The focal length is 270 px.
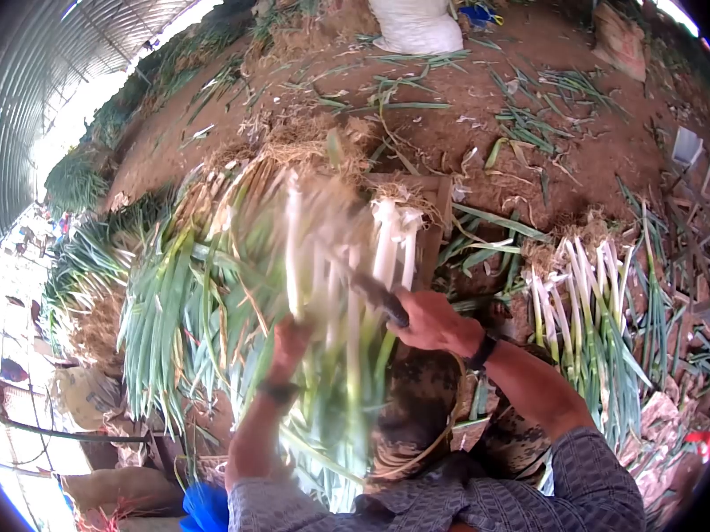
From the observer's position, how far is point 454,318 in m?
0.387

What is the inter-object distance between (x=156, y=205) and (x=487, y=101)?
232.7 centimetres

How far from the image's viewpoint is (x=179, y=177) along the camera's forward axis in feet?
5.403

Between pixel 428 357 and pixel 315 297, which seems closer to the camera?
pixel 428 357

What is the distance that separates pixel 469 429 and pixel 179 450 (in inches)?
51.84

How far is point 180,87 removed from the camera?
251.6 cm

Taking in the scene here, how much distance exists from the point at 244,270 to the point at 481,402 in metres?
0.805

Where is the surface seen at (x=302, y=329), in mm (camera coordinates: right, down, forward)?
(-95, 116, 481)

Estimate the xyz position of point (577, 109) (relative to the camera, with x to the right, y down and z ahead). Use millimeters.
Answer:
(1212, -822, 907)

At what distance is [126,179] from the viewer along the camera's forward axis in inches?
81.72

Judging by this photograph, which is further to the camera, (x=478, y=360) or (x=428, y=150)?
(x=428, y=150)

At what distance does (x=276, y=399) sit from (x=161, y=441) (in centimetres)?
121.5

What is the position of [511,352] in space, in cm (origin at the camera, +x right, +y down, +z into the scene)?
(21.9, 12.3, 32.2)

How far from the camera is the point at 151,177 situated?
184.0 cm

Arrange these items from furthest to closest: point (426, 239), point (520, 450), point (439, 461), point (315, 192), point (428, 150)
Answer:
point (428, 150) > point (315, 192) > point (426, 239) > point (439, 461) > point (520, 450)

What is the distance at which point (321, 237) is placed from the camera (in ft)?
1.988

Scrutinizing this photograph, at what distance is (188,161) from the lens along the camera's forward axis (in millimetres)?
1774

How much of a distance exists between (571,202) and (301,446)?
1224mm

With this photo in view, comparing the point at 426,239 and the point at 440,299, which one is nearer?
the point at 440,299

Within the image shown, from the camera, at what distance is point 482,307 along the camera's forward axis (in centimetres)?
80.4

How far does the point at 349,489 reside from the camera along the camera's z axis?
525 mm

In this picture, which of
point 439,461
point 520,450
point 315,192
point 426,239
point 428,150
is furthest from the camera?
point 428,150

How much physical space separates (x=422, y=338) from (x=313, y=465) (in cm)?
43.5
